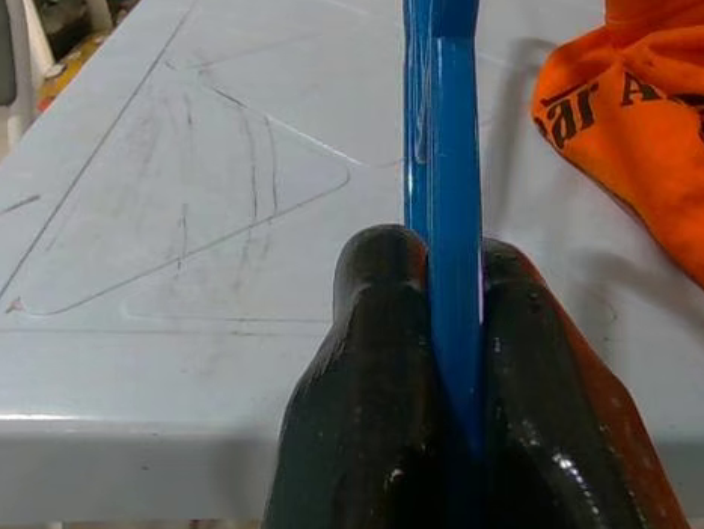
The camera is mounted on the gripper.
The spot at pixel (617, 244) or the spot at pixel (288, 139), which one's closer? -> The spot at pixel (617, 244) is nearer the lens.
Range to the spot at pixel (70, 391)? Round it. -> Looks like 0.15 m.
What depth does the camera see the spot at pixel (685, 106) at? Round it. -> 0.19 m or so.
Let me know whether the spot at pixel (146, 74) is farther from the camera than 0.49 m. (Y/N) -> N.
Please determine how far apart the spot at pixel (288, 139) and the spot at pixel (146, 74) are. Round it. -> About 0.08 m.
